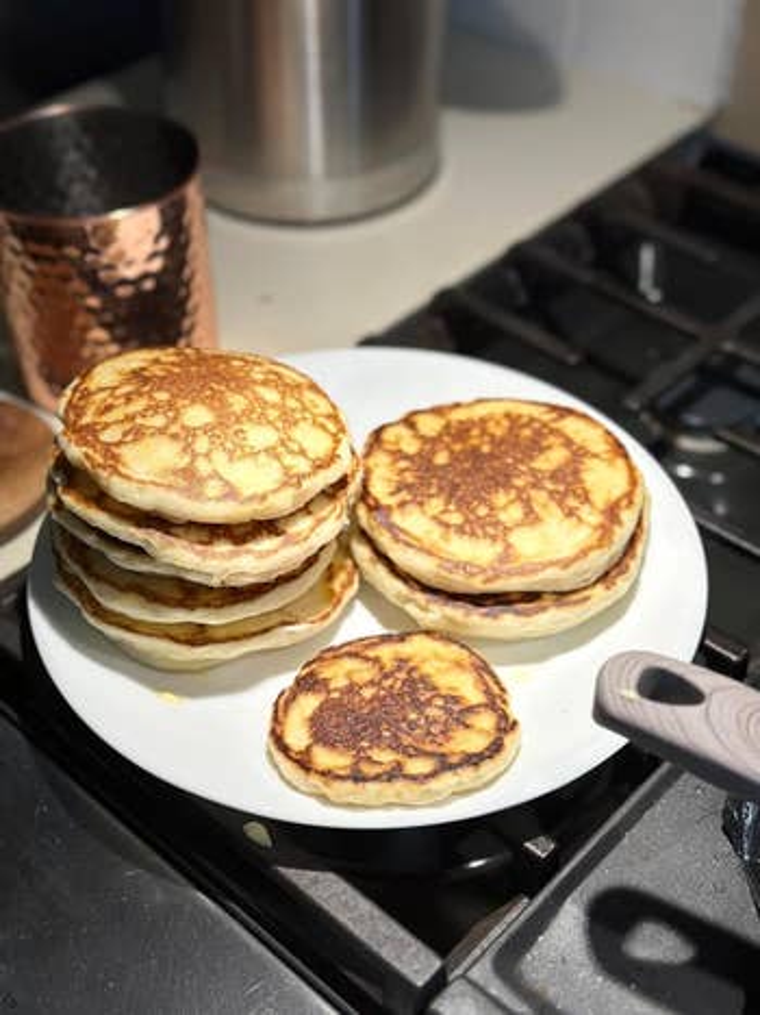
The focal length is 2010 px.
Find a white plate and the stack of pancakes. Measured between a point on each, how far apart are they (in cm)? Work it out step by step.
White plate: at (244, 687), depth ≈ 79.8 cm
Stack of pancakes: at (203, 505), depth ≈ 75.2 cm
Difference in the image plane ≈ 7.3 cm
Depth difference = 79.8 − 75.2 = 4.6 cm
Straight-line distance = √(difference in the image plane² + depth difference²) = √(7.3² + 4.6²) = 8.6 cm
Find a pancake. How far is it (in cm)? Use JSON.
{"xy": [203, 540], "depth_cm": 76.1}
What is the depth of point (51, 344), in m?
0.939
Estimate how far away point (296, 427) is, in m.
0.801
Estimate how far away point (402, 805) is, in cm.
73.8
